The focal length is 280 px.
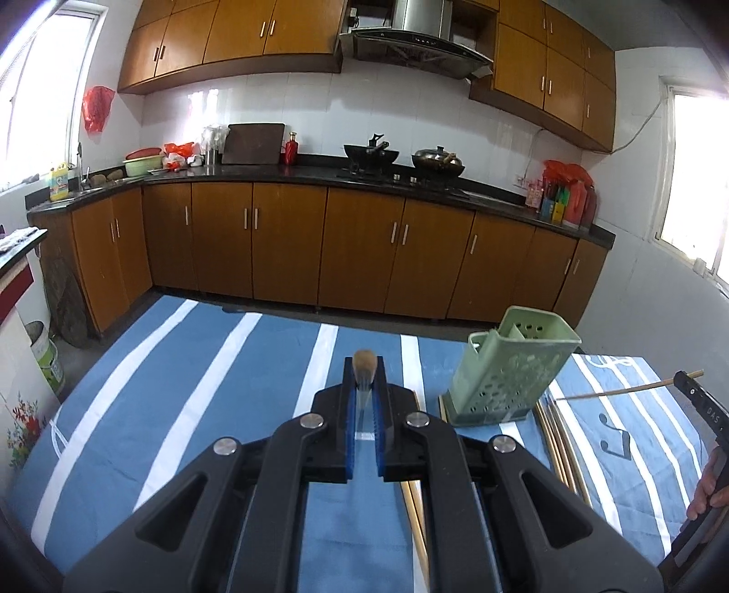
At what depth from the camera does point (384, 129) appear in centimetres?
158.3

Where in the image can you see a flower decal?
(29,423)

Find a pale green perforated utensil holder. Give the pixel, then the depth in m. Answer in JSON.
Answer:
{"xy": [510, 365], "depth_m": 0.255}

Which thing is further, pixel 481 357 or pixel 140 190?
pixel 140 190

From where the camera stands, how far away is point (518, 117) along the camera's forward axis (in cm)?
148.8

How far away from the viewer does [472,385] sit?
0.28 metres

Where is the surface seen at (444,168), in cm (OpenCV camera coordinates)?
(44.7, -70.8, 137.8)

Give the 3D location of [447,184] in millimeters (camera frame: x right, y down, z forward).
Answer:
(513, -689, 1558)

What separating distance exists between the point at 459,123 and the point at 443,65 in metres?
0.44

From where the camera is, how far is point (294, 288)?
150.2cm

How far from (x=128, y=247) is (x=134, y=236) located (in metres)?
0.08

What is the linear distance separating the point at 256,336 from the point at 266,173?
1174 millimetres

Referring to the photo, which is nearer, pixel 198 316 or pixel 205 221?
pixel 198 316

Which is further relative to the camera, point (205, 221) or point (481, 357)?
point (205, 221)

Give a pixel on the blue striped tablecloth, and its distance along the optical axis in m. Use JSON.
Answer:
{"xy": [205, 388], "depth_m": 0.293}

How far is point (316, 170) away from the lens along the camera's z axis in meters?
1.46

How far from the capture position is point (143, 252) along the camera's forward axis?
4.300 feet

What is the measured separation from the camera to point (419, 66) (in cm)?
132.1

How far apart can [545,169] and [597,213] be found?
531mm

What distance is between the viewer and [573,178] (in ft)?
4.71

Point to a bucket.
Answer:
(46, 361)

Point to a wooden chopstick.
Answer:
(363,358)
